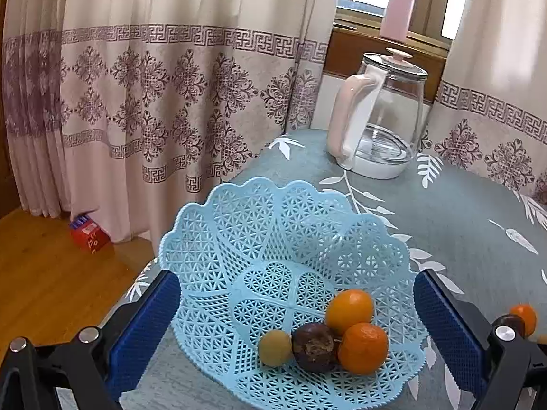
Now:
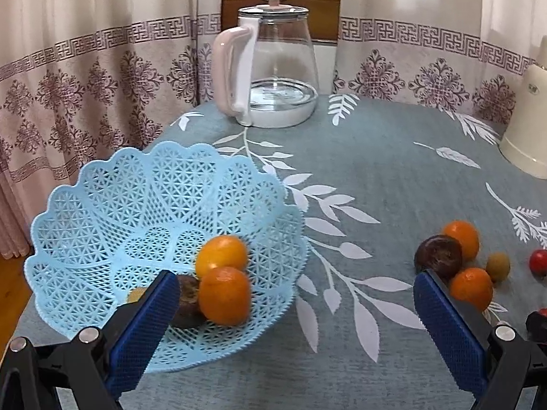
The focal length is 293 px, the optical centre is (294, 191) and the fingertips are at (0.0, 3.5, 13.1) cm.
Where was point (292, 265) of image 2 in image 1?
[415, 327]
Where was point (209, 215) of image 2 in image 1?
[329, 261]
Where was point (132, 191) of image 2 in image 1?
[257, 221]
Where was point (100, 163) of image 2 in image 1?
[231, 186]
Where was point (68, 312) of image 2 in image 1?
[200, 348]
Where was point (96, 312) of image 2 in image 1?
[222, 348]
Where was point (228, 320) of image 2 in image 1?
[363, 371]
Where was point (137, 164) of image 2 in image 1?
[268, 196]
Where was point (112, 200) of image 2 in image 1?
[236, 227]
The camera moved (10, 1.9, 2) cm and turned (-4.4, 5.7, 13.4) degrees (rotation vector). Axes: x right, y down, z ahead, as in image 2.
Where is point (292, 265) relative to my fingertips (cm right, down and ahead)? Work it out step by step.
Same point in image 1: (415, 327)
Lens distortion: too large to triangulate
Depth by eye ≈ 19.9 cm
Right of the camera = (x - centre x) × depth / focal length = (292 - 294) × 19.9 / 293 = -0.1 cm
Down from the camera = (y - centre y) × depth / focal length = (265 - 191) × 19.9 / 293 = 5.0 cm
From the fingertips = (right, down, depth) - fingertips = (-0.1, 5.0, 19.9) - (0.0, 3.5, 13.1) = (-0.1, 1.5, 6.8) cm
Between the fingers? no
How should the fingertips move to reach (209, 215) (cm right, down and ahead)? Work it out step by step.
Same point in image 1: (329, 261)
Lens distortion: small
Corrected for the turn = (329, 261) rotated by (4.4, -5.7, -13.4) degrees = (312, 231)
Parallax in x = 312 - 209 = 103 px
Pixels from centre = 312 - 294 = 18 px
Depth = (focal length × move right - pixels from centre × move ahead) / parallax = (293 × 10 - 18 × 2) / 103 = (2930 - 36) / 103 = 2894 / 103 = 28.1 cm
Right of the camera = (x - centre x) × depth / focal length = (209 - 294) × 28.1 / 293 = -8.2 cm
Down from the camera = (y - centre y) × depth / focal length = (215 - 191) × 28.1 / 293 = 2.3 cm
From the fingertips = (right, down, depth) - fingertips = (-8.2, 2.3, 28.1) - (0.0, 3.5, 13.1) = (-8.2, -1.2, 15.0) cm
Between the fingers? no
